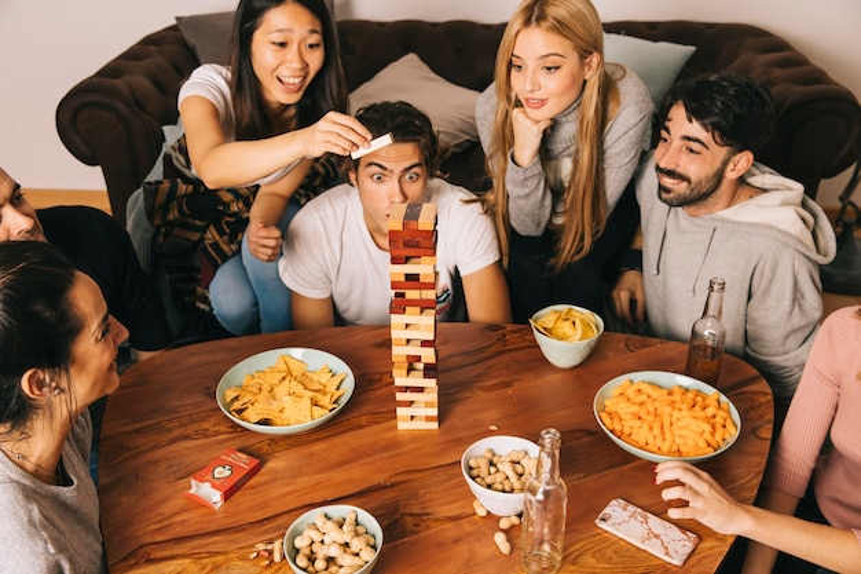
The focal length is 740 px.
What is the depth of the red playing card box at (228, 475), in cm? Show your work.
Endpoints: (195, 501), (246, 453)
Real span ≈ 11.7 cm
Apparent span = √((246 - 195)² + (501 - 453)²) = 70 px
Depth = focal length · real span / apparent span = 740 · 11.7 / 70 = 123.7 cm
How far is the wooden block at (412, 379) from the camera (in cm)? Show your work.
Endpoints: (393, 378), (436, 380)
Real span ≈ 7.7 cm
Apparent span = √((436 - 393)² + (380 - 378)²) = 43 px
Depth = focal length · real span / apparent span = 740 · 7.7 / 43 = 132.5 cm
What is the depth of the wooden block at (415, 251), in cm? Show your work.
Endpoints: (390, 253), (436, 251)
Real span ≈ 7.6 cm
Apparent span = √((436 - 390)² + (253 - 251)²) = 46 px
Depth = focal length · real span / apparent span = 740 · 7.6 / 46 = 122.3 cm
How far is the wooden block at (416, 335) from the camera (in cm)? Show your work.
Endpoints: (390, 336), (434, 335)
Real span ≈ 7.7 cm
Apparent span = √((434 - 390)² + (336 - 335)²) = 44 px
Depth = focal length · real span / apparent span = 740 · 7.7 / 44 = 129.5 cm
